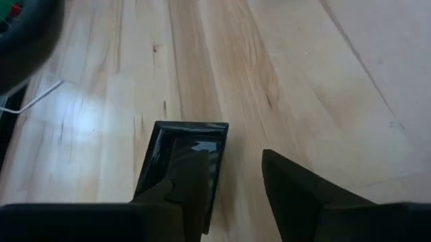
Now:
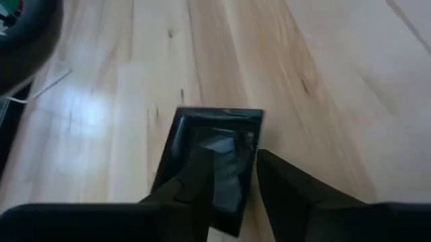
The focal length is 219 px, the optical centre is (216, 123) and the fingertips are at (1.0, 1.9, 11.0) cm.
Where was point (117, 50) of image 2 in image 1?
[106, 63]
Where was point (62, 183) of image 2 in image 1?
[55, 188]
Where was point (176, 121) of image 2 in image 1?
[154, 133]
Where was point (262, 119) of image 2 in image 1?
[227, 131]
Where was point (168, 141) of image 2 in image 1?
[148, 151]
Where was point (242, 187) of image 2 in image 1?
[212, 190]
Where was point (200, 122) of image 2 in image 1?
[176, 134]
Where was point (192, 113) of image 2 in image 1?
[169, 125]
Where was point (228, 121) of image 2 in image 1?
[199, 132]
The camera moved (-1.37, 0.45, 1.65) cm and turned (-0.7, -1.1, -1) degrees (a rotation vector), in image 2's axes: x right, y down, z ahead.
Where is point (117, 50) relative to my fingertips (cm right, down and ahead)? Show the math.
In image 1: (106, 63)
Lens distortion: small
Corrected for the turn = (106, 63) rotated by (0.7, 1.1, 1) degrees = (112, 59)
Shift in y = 59 - 50 = 9 px, too small to triangulate
Estimated depth ≈ 25.7 cm
Right of the camera ≈ -11.8 cm
Down from the camera ≈ -8.7 cm
From the fingertips = (right, down, depth) - fingertips = (-11.8, -8.7, 25.7) - (1.0, 1.9, 11.0) = (-12.8, -10.6, 14.7) cm
Would the fingertips close on that exact spot? no
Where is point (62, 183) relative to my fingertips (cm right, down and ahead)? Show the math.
In image 1: (55, 188)
Lens distortion: small
Corrected for the turn = (55, 188) rotated by (0.7, 1.1, 1) degrees = (61, 181)
Shift in y = 181 - 183 = -2 px, too small to triangulate
Estimated depth ≈ 21.6 cm
Right of the camera ≈ -15.4 cm
Down from the camera ≈ 6.1 cm
From the fingertips = (right, down, depth) - fingertips = (-15.4, 6.1, 21.6) - (1.0, 1.9, 11.0) = (-16.4, 4.2, 10.6) cm
Would the fingertips close on that exact spot? no
